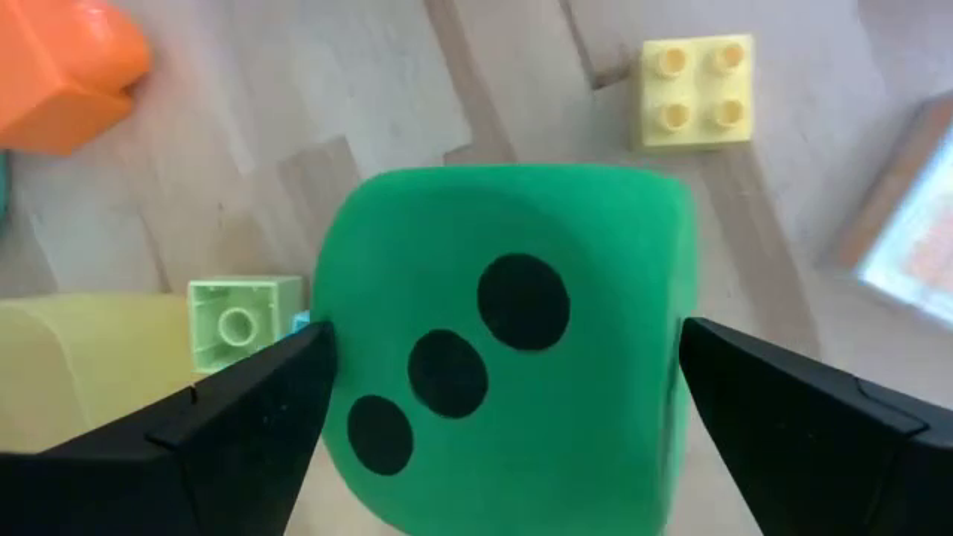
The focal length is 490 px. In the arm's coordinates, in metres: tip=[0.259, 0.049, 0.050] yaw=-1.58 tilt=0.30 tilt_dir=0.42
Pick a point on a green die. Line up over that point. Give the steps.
Green die: at (504, 280)
Going straight down, the gripper lands at: (520, 349)
Offset right in the picture ≈ -0.002 m
Offset up in the picture ≈ 0.017 m
Picture right, in the arm's axes = (cos(yaw), sin(yaw)) = (cos(-1.58), sin(-1.58)) = (-0.009, -1.000)
Picture up, in the arm's axes = (-sin(yaw), cos(yaw)) = (1.000, -0.009)
Move = offset right × picture right + offset up × picture up = -0.002 × (-0.009, -1.000) + 0.017 × (1.000, -0.009) = (0.017, 0.002) m
New position = tip + move = (0.259, 0.049) + (0.017, 0.002) = (0.276, 0.051) m
Length of the move = √(0.017² + 0.002²) = 0.017 m
Lined up already (within 0.02 m)? 0.017 < 0.02, so yes
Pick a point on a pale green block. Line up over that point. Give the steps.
Pale green block: at (243, 307)
Going straight down, the gripper lands at: (520, 349)
Offset right in the picture ≈ -0.094 m
Offset up in the picture ≈ -0.001 m
Picture right, in the arm's axes = (cos(yaw), sin(yaw)) = (cos(-1.58), sin(-1.58)) = (-0.009, -1.000)
Picture up, in the arm's axes = (-sin(yaw), cos(yaw)) = (1.000, -0.009)
Move = offset right × picture right + offset up × picture up = -0.094 × (-0.009, -1.000) + (-0.001) × (1.000, -0.009) = (0.000, 0.094) m
New position = tip + move = (0.259, 0.049) + (0.000, 0.094) = (0.259, 0.143) m
Length of the move = √(0.000² + 0.094²) = 0.094 m
Lined up already (within 0.02 m)? 0.094 ≥ 0.02, so no
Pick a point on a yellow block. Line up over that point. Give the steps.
Yellow block: at (693, 96)
Going straight down, the gripper lands at: (520, 349)
Offset right in the picture ≈ 0.048 m
Offset up in the picture ≈ 0.065 m
Picture right, in the arm's axes = (cos(yaw), sin(yaw)) = (cos(-1.58), sin(-1.58)) = (-0.009, -1.000)
Picture up, in the arm's axes = (-sin(yaw), cos(yaw)) = (1.000, -0.009)
Move = offset right × picture right + offset up × picture up = 0.048 × (-0.009, -1.000) + 0.065 × (1.000, -0.009) = (0.065, -0.049) m
New position = tip + move = (0.259, 0.049) + (0.065, -0.049) = (0.324, 0.000) m
Length of the move = √(0.065² + (-0.049)²) = 0.081 m
Lined up already (within 0.02 m)? 0.081 ≥ 0.02, so no
